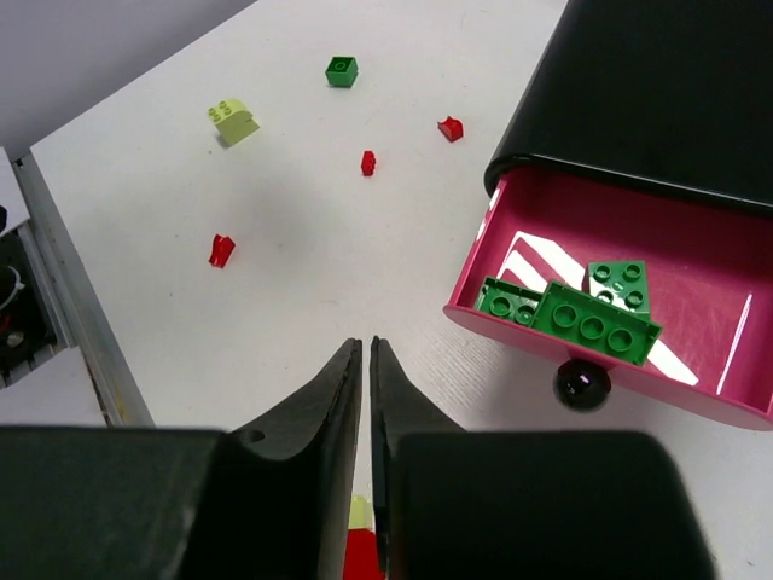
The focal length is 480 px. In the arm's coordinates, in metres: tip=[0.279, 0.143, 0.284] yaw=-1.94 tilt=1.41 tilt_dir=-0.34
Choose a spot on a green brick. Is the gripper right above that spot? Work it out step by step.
Green brick: at (570, 314)
Going straight down, the gripper lands at: (441, 482)
Error right in the image ≈ 0.090 m
Error up in the image ≈ 0.067 m
Image right, in the arm's axes = (cos(yaw), sin(yaw)) = (cos(-1.94), sin(-1.94)) = (-0.361, -0.933)
Image up, in the arm's axes = (-sin(yaw), cos(yaw)) = (0.933, -0.361)
Move = error right · image right + error up · image up = 0.090 · (-0.361, -0.933) + 0.067 · (0.933, -0.361) = (0.030, -0.108) m
Goal = tip + move = (0.279, 0.143) + (0.030, -0.108) = (0.309, 0.035) m
Length of the move = √(0.030² + (-0.108)²) = 0.112 m
Lined up (within 0.02 m)? 0.112 ≥ 0.02, so no
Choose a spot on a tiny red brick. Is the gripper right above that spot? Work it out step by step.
Tiny red brick: at (368, 160)
Going straight down, the gripper lands at: (441, 482)
Error right in the image ≈ -0.063 m
Error up in the image ≈ 0.343 m
Image right, in the arm's axes = (cos(yaw), sin(yaw)) = (cos(-1.94), sin(-1.94)) = (-0.361, -0.933)
Image up, in the arm's axes = (-sin(yaw), cos(yaw)) = (0.933, -0.361)
Move = error right · image right + error up · image up = -0.063 · (-0.361, -0.933) + 0.343 · (0.933, -0.361) = (0.343, -0.065) m
Goal = tip + move = (0.279, 0.143) + (0.343, -0.065) = (0.622, 0.078) m
Length of the move = √(0.343² + (-0.065)²) = 0.349 m
Lined up (within 0.02 m)? 0.349 ≥ 0.02, so no
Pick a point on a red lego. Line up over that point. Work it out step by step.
Red lego: at (224, 244)
Going straight down, the gripper lands at: (441, 482)
Error right in the image ≈ -0.229 m
Error up in the image ≈ 0.253 m
Image right, in the arm's axes = (cos(yaw), sin(yaw)) = (cos(-1.94), sin(-1.94)) = (-0.361, -0.933)
Image up, in the arm's axes = (-sin(yaw), cos(yaw)) = (0.933, -0.361)
Move = error right · image right + error up · image up = -0.229 · (-0.361, -0.933) + 0.253 · (0.933, -0.361) = (0.319, 0.122) m
Goal = tip + move = (0.279, 0.143) + (0.319, 0.122) = (0.598, 0.265) m
Length of the move = √(0.319² + 0.122²) = 0.342 m
Lined up before moving (within 0.02 m)? 0.342 ≥ 0.02, so no
